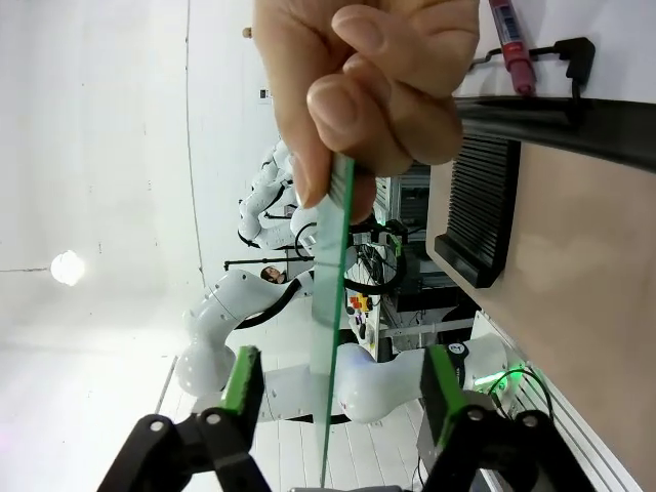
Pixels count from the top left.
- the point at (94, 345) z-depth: 383 centimetres.
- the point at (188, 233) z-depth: 491 centimetres.
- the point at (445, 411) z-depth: 11 centimetres.
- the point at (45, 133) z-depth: 397 centimetres.
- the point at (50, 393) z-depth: 298 centimetres.
